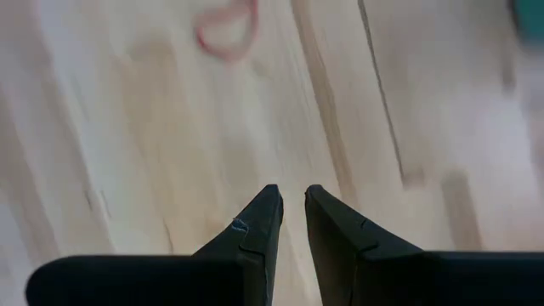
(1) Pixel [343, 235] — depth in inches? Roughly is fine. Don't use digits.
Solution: three inches
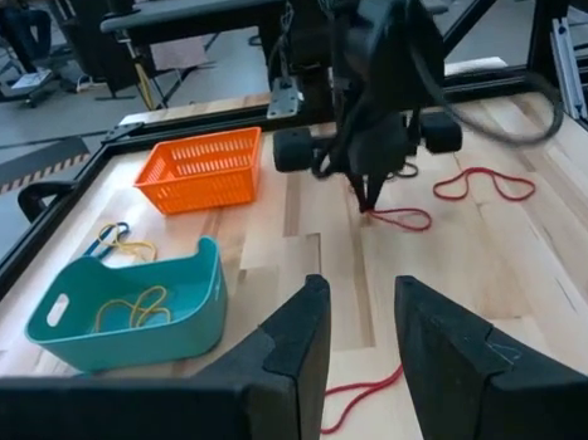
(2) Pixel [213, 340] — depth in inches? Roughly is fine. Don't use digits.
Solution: fourteen inches
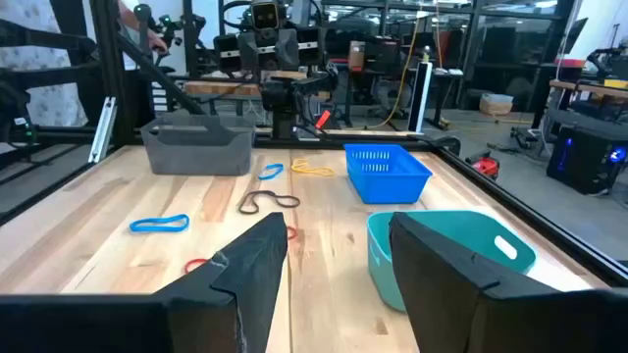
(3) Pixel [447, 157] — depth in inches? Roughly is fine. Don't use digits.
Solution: twenty-eight inches
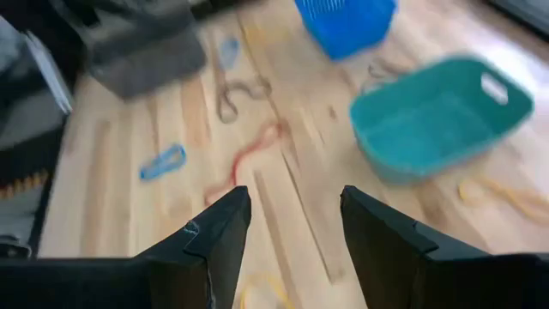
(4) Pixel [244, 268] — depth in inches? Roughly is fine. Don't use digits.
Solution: twelve inches
